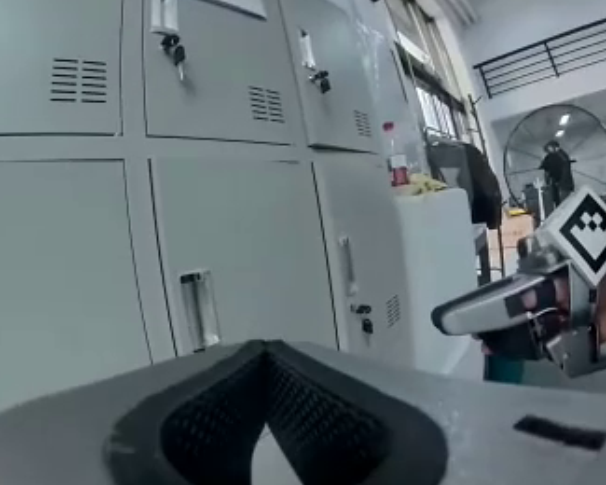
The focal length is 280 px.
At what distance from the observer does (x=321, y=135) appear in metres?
0.524

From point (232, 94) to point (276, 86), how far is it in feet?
0.346

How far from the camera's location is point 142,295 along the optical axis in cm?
29.6

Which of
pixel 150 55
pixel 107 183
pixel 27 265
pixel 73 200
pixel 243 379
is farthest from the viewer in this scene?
pixel 150 55

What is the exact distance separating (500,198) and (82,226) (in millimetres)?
2518

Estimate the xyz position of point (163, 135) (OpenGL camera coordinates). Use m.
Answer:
(-0.179, 0.137, -0.316)

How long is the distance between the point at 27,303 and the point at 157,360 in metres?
0.162

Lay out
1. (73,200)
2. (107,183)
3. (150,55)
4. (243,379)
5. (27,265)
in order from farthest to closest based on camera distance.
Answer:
(150,55) > (107,183) > (73,200) > (27,265) > (243,379)

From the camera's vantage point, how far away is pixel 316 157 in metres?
0.516

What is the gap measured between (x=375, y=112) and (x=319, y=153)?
29.5 centimetres

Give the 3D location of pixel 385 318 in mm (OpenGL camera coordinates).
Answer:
(188, -174, -645)

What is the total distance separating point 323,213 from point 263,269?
166mm

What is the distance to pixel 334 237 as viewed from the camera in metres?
0.533

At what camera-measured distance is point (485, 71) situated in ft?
16.209

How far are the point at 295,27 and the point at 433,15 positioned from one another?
6252 millimetres

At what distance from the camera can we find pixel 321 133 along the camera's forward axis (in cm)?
52.4

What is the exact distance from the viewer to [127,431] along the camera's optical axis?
49 mm

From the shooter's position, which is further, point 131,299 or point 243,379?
point 131,299

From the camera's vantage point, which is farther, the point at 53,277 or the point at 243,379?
the point at 53,277

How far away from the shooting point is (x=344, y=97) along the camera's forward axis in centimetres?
59.5

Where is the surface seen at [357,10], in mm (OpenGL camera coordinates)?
(460, 1691, -1682)

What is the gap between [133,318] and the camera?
0.287m

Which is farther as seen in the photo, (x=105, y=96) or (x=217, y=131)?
(x=217, y=131)
